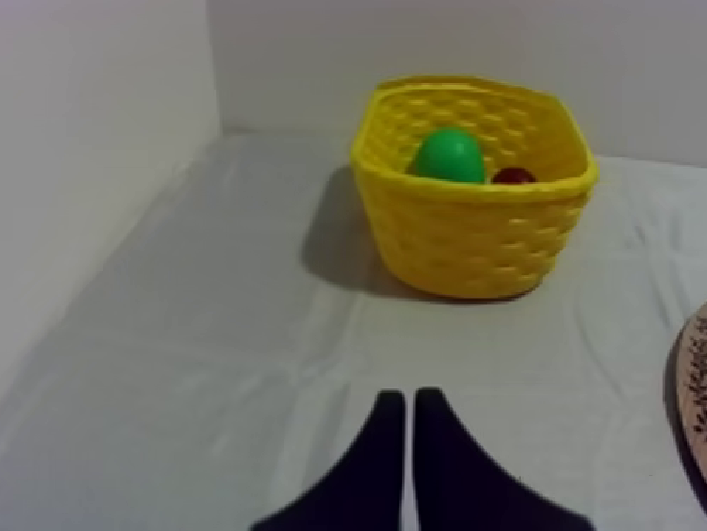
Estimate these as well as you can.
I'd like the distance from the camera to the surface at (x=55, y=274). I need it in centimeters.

roughly 44.4 centimetres

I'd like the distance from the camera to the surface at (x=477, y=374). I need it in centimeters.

roughly 36.8 centimetres

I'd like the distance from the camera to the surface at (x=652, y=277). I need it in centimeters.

roughly 42.8 centimetres

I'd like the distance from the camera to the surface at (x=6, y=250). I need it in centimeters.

roughly 38.1 centimetres

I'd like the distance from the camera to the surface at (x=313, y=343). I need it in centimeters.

roughly 40.5 centimetres

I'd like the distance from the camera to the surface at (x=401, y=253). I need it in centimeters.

roughly 41.9 centimetres

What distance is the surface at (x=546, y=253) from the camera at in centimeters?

roughly 40.0 centimetres

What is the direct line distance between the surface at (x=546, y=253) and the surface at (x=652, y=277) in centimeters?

roughly 11.9 centimetres

